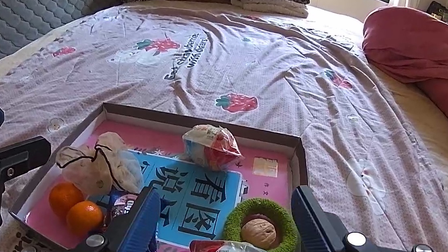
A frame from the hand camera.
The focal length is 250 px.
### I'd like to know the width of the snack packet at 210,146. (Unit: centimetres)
5.6 centimetres.

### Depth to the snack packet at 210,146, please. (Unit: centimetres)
27.3 centimetres.

